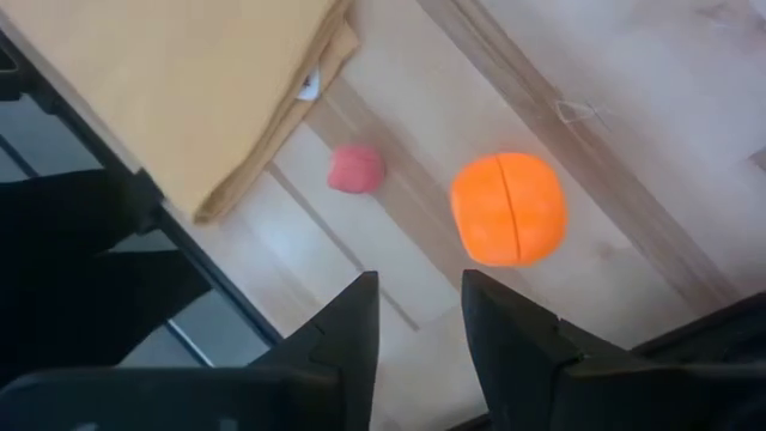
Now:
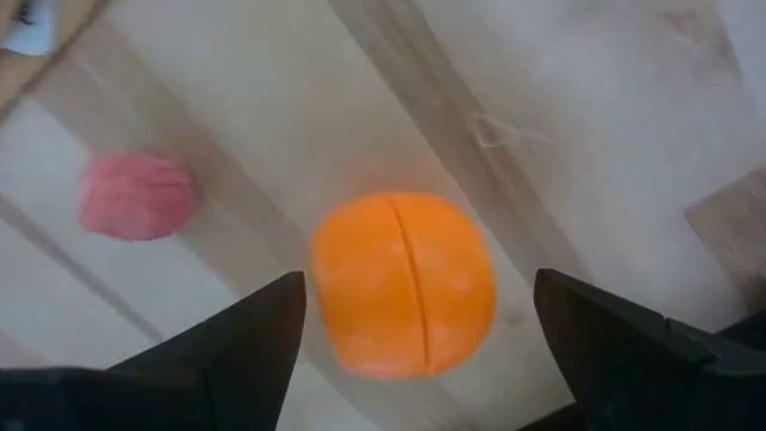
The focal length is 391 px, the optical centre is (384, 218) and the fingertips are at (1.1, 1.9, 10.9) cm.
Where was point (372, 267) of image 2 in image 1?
[484, 198]
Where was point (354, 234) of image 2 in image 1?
[474, 174]
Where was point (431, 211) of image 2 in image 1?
[521, 159]
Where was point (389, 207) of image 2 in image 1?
[495, 161]
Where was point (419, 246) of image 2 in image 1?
[512, 182]
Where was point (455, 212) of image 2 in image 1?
[539, 161]
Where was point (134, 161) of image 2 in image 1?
[355, 148]
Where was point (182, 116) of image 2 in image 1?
[378, 124]
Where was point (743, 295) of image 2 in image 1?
out of view
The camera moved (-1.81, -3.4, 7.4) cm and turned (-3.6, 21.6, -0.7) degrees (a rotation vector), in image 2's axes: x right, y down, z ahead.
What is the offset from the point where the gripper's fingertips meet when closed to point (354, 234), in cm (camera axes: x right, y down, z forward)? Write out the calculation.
Match in image 1: (474, 174)
Lens distortion: small
Without the rotation = (474, 174) rotated by (3.6, -21.6, 0.7) degrees = (325, 150)
Disparity in y = 150 − 234 = -84 px
Pixels from centre = 150 − 218 = -68 px
Depth = (focal length × move down − pixels from centre × move ahead) ÷ disparity = (391 × (-3.4) − (-68) × 7.4) ÷ (-84) = (-1329.4 − (-503.2)) ÷ (-84) = -826.2 ÷ (-84) = 9.8 cm
Right of the camera = (x − centre x) × depth ÷ focal length = (354 − 384) × 9.8 ÷ 391 = -0.8 cm
Down from the camera = (y − centre y) × depth ÷ focal length = (234 − 218) × 9.8 ÷ 391 = 0.4 cm
From the fingertips = (right, down, depth) − fingertips = (-0.8, 0.4, 9.8) − (1.1, 1.9, 10.9) = (-1.9, -1.5, -1.1) cm
Between the fingers? maybe
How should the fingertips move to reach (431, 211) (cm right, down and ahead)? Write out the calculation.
Match in image 1: (521, 159)
Lens distortion: small
Without the rotation = (521, 159) rotated by (3.6, -21.6, 0.7) degrees = (370, 138)
Disparity in y = 138 − 211 = -73 px
Pixels from centre = 138 − 218 = -80 px
Depth = (focal length × move down − pixels from centre × move ahead) ÷ disparity = (391 × (-3.4) − (-80) × 7.4) ÷ (-73) = (-1329.4 − (-592)) ÷ (-73) = -737.4 ÷ (-73) = 10.1 cm
Right of the camera = (x − centre x) × depth ÷ focal length = (431 − 384) × 10.1 ÷ 391 = 1.2 cm
Down from the camera = (y − centre y) × depth ÷ focal length = (211 − 218) × 10.1 ÷ 391 = -0.2 cm
From the fingertips = (right, down, depth) − fingertips = (1.2, -0.2, 10.1) − (1.1, 1.9, 10.9) = (0.1, -2.1, -0.8) cm
Between the fingers? no
